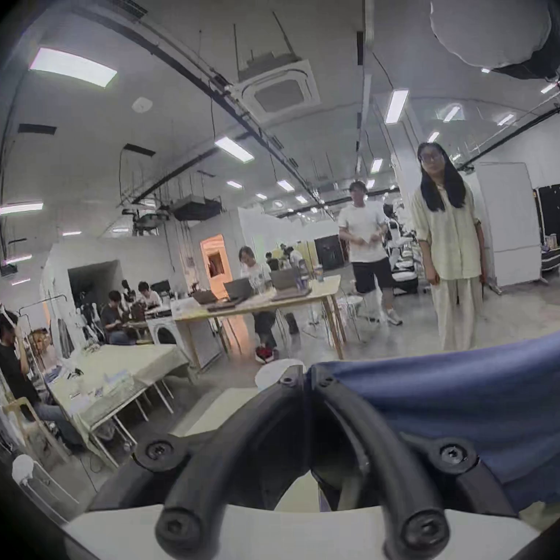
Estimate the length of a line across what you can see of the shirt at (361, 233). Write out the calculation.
Real size ~ 63.6 cm
Opposite edges: (361, 206), (363, 262)
Apparent size = sqrt((363 - 361)**2 + (262 - 206)**2) = 56 px
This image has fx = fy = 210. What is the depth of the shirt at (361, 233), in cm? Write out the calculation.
Depth = focal length * real size / apparent size = 210 * 63.6 / 56 = 238.5 cm
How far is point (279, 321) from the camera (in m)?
2.789
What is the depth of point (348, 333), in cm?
245.1
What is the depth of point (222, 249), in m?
6.782
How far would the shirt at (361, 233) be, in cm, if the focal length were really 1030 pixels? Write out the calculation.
Depth = focal length * real size / apparent size = 1030 * 63.6 / 56 = 1169.8 cm
